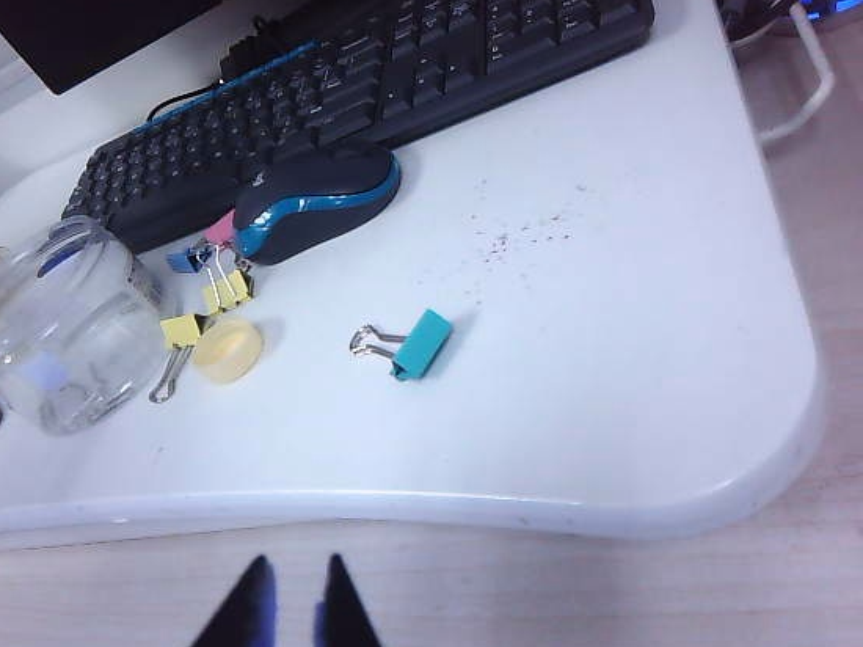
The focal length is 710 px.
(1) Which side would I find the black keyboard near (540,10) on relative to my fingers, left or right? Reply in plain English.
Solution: Pretty sure it's right.
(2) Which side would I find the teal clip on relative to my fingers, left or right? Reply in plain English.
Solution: Pretty sure it's right.
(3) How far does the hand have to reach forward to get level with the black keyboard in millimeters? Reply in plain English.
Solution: About 334 millimeters, forward only.
